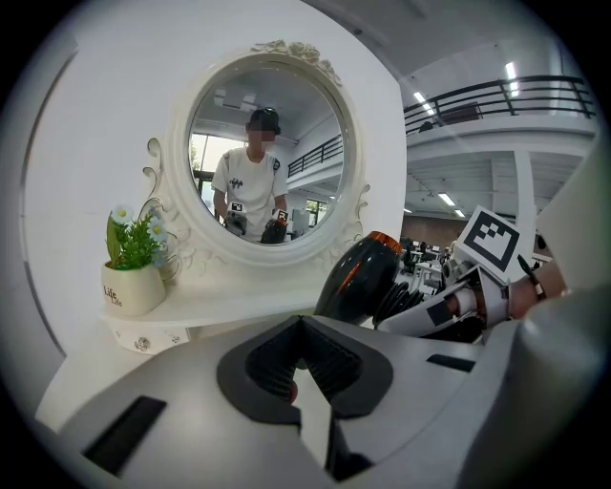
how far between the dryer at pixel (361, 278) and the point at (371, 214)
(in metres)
0.414
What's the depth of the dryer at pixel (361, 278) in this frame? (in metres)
0.161
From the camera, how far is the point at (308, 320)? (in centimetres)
9.6
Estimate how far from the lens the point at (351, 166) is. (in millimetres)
412
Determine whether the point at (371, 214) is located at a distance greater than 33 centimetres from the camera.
Yes.
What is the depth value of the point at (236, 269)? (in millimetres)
325
